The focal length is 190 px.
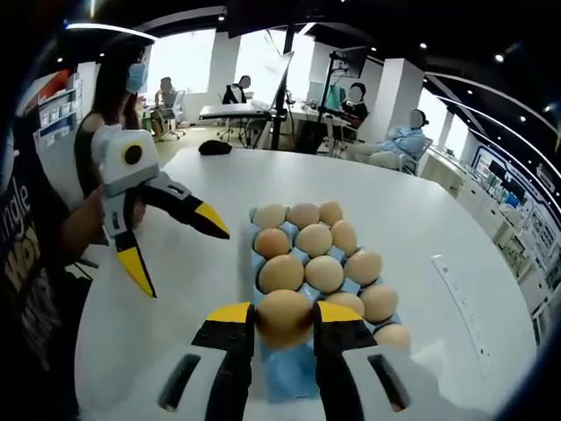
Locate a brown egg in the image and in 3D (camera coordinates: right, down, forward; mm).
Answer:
[284,317], at (1, 62, 103)

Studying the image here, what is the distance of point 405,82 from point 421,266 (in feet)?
14.56

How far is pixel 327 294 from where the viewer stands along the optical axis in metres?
0.17

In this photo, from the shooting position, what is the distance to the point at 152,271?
187 mm

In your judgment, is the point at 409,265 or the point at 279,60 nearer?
the point at 409,265

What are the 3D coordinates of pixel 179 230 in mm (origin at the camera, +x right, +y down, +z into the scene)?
(-160, 20, 251)

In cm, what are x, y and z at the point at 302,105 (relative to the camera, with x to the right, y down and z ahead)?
(28.3, -164.3, 236.0)

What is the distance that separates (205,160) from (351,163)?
0.48 metres

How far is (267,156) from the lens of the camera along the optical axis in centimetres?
52.9

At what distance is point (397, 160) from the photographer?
152.3cm

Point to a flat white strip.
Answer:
(460,294)

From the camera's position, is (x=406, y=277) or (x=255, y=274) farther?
(x=406, y=277)

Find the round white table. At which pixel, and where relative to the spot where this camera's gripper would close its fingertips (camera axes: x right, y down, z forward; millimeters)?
[166, 289], offset (-148, 30, 46)

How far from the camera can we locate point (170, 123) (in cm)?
296.3

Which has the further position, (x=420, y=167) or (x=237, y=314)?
(x=420, y=167)

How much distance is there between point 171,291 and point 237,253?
10.3cm

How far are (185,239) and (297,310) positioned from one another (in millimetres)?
204

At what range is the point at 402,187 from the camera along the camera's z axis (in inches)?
21.23

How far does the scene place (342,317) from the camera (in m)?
0.08

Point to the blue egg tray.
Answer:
(289, 377)

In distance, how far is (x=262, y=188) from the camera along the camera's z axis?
37.8 centimetres
